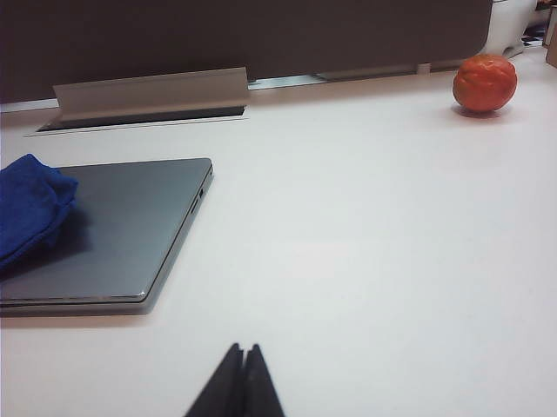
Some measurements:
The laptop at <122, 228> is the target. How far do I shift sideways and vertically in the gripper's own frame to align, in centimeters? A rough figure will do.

left by 14 cm; down by 13 cm

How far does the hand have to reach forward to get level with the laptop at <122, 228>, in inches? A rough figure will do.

about 9 in

